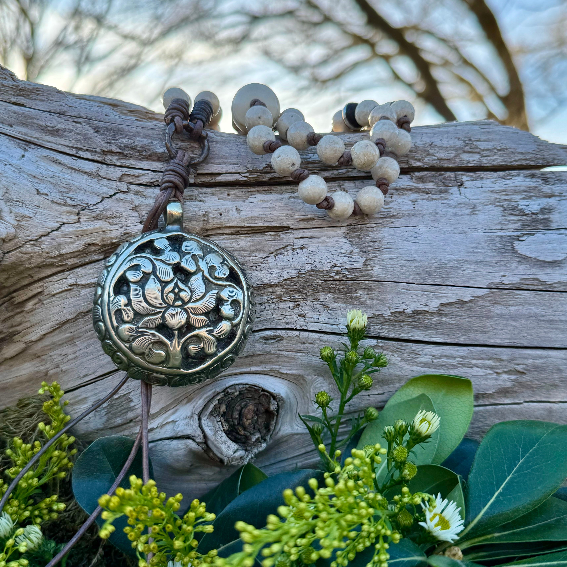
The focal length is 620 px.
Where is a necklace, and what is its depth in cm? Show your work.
Pixel: (174, 279)
Endpoints: (167, 383), (188, 95)
Apparent span = sqrt((188 - 167)**2 + (383 - 95)**2) = 289 px
Actual span ~ 8.2 cm
Distance = focal length * actual span / apparent span = 620 * 8.2 / 289 = 17.6 cm
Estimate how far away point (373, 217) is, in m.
0.20
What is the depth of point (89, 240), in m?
0.19
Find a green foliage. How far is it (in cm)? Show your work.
Pixel: (347, 386)
Endpoints: (324, 468), (365, 315)
Apparent span = sqrt((365 - 324)**2 + (468 - 315)**2) = 158 px
Actual span ~ 4.5 cm
Distance = focal length * actual span / apparent span = 620 * 4.5 / 158 = 17.7 cm
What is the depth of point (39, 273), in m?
0.19
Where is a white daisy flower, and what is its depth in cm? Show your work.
Pixel: (443, 519)
Endpoints: (433, 503), (455, 540)
Apparent span = sqrt((455 - 433)**2 + (540 - 503)**2) = 43 px
Actual span ~ 1.0 cm
Distance = focal length * actual span / apparent span = 620 * 1.0 / 43 = 14.4 cm
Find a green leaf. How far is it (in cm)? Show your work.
Pixel: (256, 506)
Endpoints: (198, 548), (311, 469)
Apparent span = sqrt((311 - 198)**2 + (548 - 469)**2) = 138 px
Actual span ~ 3.5 cm
Distance = focal length * actual span / apparent span = 620 * 3.5 / 138 = 15.7 cm
